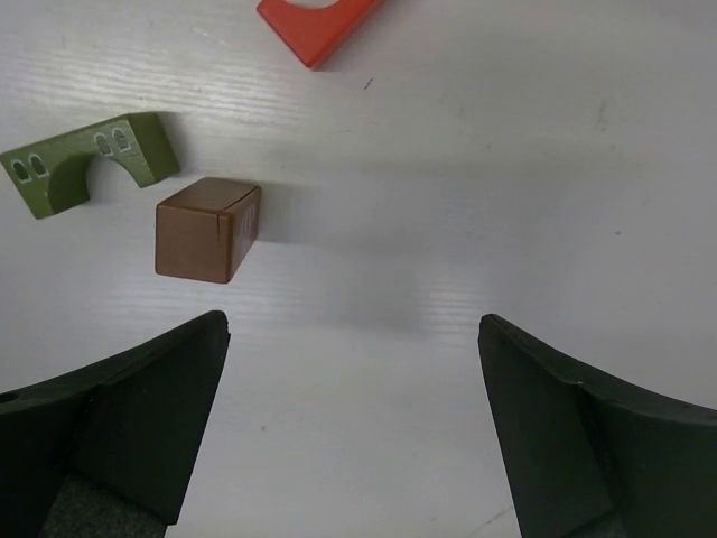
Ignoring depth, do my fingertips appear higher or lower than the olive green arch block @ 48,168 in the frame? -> Lower
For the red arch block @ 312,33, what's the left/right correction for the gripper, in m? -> 0.017 m left
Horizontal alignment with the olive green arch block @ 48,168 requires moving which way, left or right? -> Left
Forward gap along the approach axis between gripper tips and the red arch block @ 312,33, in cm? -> 9.9 cm
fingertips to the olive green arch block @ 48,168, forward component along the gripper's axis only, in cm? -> 6.8 cm
